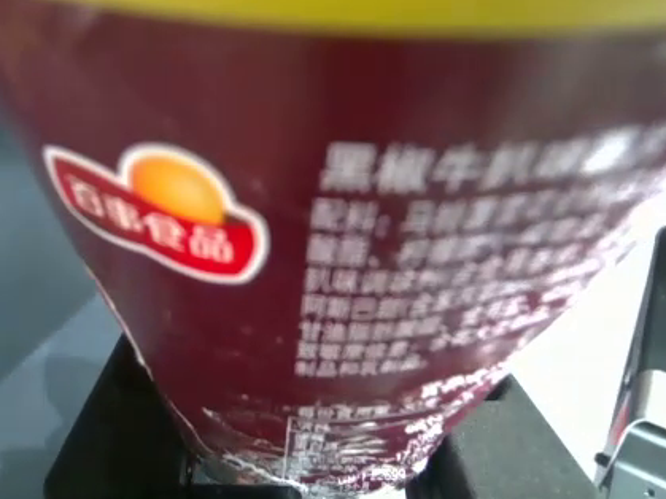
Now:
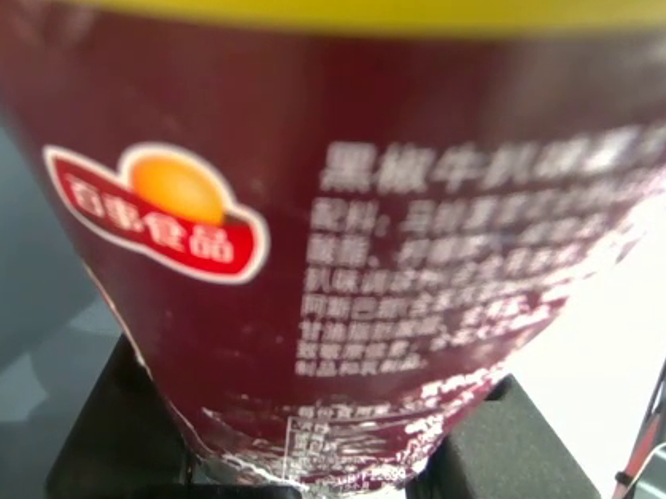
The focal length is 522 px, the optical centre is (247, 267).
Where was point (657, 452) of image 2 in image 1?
[631, 429]
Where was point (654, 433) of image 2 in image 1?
[626, 410]
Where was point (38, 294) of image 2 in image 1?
out of view
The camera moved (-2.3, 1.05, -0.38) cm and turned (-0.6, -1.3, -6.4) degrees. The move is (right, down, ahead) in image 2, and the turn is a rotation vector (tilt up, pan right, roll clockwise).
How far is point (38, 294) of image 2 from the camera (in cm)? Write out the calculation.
Match in image 1: out of view, so can't triangulate
Depth by eye ≈ 25.8 cm
